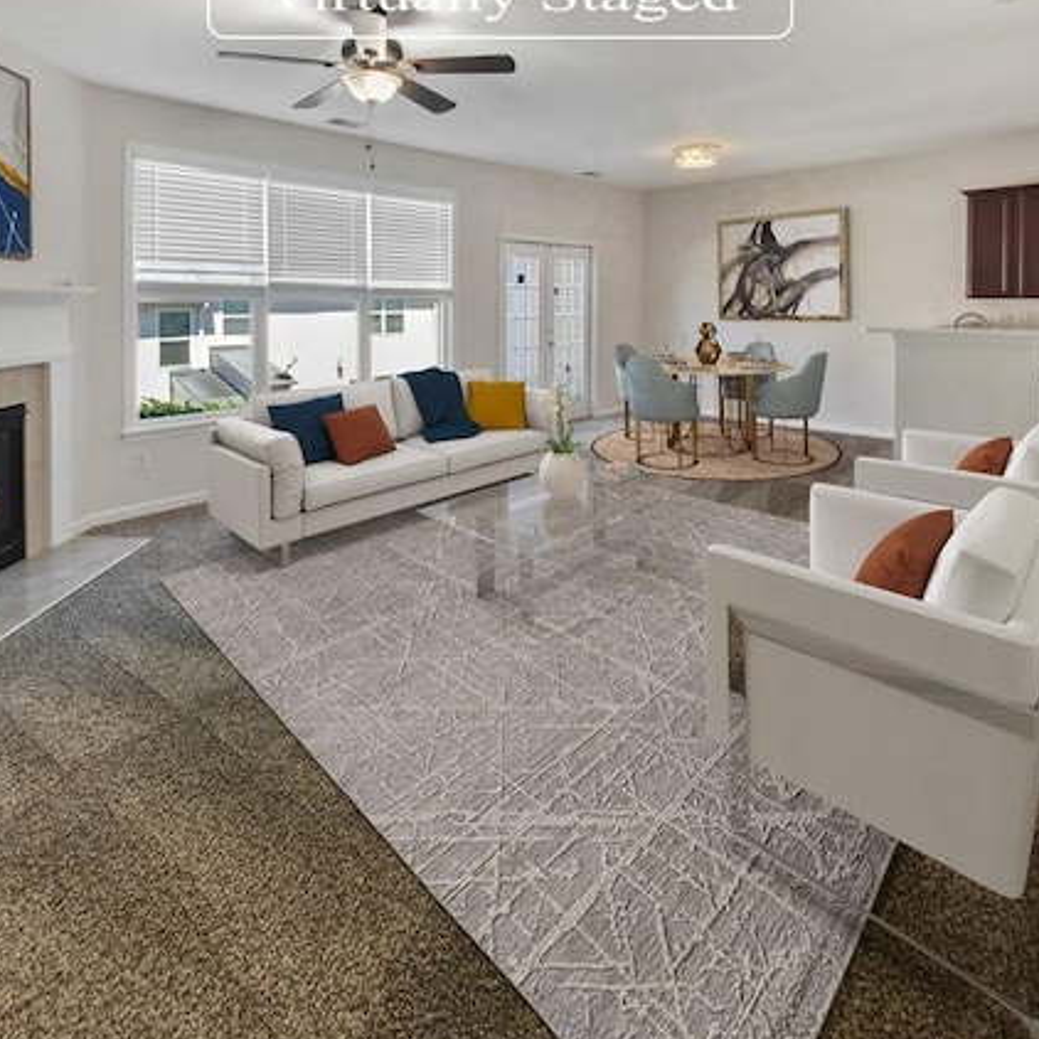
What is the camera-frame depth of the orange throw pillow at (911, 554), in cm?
192.3
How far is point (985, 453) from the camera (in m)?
3.175
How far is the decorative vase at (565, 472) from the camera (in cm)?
405.9
